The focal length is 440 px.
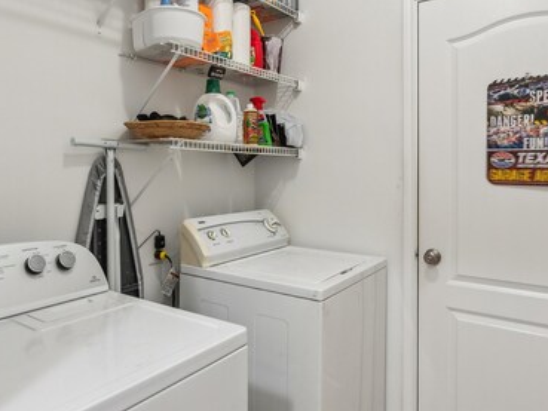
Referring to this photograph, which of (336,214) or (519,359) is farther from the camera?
(336,214)

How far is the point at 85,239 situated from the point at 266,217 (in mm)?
1006

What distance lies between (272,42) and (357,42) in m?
0.44

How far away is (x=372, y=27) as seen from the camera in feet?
7.08

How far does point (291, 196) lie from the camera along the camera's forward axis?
2467 millimetres

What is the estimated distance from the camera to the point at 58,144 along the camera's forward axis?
1.55 meters

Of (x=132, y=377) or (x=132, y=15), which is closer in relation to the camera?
(x=132, y=377)

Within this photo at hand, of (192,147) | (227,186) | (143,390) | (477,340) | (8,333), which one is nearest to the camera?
(143,390)

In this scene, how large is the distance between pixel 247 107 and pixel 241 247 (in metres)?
0.76

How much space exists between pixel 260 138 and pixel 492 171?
103cm

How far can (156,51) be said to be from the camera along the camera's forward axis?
1.72m

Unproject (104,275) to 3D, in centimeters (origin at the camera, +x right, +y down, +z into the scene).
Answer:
(-61, 25, 159)

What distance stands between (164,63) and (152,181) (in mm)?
540

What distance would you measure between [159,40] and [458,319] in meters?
1.73

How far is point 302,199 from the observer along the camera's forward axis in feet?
7.98

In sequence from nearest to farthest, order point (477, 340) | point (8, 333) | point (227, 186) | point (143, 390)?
point (143, 390) → point (8, 333) → point (477, 340) → point (227, 186)

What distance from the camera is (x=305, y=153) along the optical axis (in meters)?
2.41

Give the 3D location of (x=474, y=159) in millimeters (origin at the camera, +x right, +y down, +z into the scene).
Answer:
(862, -209, 1979)

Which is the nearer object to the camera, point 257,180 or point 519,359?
point 519,359

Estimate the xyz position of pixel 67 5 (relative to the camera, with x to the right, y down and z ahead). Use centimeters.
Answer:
(-77, -75, 153)

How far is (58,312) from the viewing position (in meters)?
1.31

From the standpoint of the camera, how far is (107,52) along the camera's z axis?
169cm

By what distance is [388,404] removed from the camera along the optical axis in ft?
7.40
